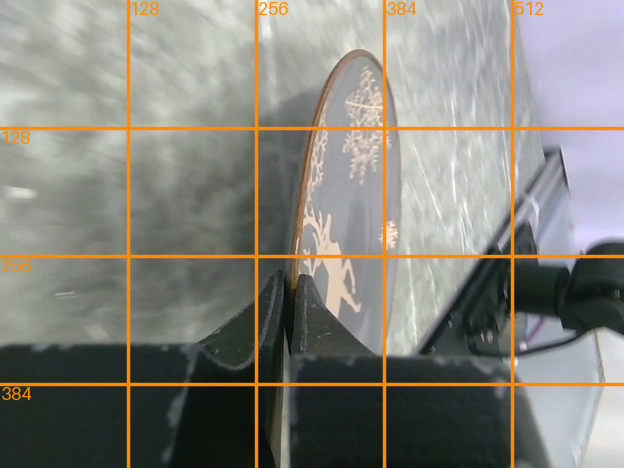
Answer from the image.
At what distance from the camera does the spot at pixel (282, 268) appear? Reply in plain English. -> The spot at pixel (282, 268) lies at roughly 24.9 cm from the camera.
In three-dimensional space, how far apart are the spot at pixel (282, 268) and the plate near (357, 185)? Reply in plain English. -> Between the spot at pixel (282, 268) and the plate near (357, 185), the distance is 7.2 cm.
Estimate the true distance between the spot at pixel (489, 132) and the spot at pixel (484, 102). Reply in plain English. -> The straight-line distance between the spot at pixel (489, 132) and the spot at pixel (484, 102) is 3.5 cm.
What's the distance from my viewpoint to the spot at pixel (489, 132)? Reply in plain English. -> The range from the camera to the spot at pixel (489, 132) is 44.7 cm.
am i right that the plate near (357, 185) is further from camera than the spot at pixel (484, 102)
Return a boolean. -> False
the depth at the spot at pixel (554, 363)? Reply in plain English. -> Measured from the camera, the spot at pixel (554, 363) is 61.0 cm away.
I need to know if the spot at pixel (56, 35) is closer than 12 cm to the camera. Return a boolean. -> False
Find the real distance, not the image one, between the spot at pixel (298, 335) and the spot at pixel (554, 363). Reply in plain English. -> The distance of the spot at pixel (298, 335) from the spot at pixel (554, 363) is about 68.2 cm.
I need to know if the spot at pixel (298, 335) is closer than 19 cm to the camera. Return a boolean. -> True
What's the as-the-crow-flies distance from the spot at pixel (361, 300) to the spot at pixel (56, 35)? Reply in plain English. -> distance from the spot at pixel (361, 300) to the spot at pixel (56, 35) is roughly 22.1 cm
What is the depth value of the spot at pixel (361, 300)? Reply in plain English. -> From the viewpoint of this photo, the spot at pixel (361, 300) is 26.5 cm away.
